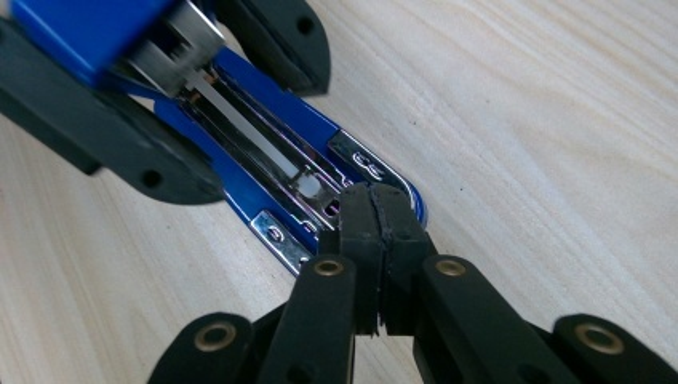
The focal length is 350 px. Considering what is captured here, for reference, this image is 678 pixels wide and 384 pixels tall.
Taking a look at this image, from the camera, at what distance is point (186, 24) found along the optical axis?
0.054 meters

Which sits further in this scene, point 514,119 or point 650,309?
point 514,119

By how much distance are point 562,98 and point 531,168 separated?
3.5 centimetres

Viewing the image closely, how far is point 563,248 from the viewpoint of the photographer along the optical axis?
127 millimetres

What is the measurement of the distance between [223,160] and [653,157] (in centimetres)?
16.9

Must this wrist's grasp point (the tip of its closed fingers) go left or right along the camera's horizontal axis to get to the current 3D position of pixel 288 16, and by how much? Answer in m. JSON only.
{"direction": "left", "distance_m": 0.018}

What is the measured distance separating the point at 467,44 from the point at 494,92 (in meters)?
0.028

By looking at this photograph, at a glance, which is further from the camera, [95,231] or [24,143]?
[24,143]

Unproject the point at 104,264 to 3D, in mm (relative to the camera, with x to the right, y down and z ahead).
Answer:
(-107, 33, 158)

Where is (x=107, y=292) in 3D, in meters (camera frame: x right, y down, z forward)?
(-0.103, 0.045, 0.154)

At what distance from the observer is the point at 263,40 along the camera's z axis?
65 mm

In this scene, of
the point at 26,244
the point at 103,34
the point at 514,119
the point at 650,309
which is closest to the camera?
the point at 103,34

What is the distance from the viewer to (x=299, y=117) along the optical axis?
0.140 meters

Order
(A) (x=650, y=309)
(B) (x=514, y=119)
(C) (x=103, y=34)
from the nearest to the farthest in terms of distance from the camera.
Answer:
(C) (x=103, y=34), (A) (x=650, y=309), (B) (x=514, y=119)

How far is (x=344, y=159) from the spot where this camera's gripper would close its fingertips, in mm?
26

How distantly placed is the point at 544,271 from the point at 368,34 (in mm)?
130

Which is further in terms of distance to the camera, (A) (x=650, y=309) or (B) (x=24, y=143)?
(B) (x=24, y=143)

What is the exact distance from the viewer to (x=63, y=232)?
167mm

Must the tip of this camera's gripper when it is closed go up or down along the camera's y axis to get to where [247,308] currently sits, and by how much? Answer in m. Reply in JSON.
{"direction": "down", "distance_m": 0.041}

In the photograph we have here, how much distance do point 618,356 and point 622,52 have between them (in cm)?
15.1

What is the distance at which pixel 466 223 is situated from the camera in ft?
0.446

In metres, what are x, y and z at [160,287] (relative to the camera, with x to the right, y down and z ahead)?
(-0.077, 0.041, 0.150)

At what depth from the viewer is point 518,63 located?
152 millimetres

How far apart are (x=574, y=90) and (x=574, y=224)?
58 millimetres

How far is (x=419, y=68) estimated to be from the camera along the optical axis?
0.159 metres

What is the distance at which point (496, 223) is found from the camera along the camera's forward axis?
13.4 cm

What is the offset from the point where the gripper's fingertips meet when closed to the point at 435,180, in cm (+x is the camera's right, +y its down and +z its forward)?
(3.1, -1.1, 3.0)
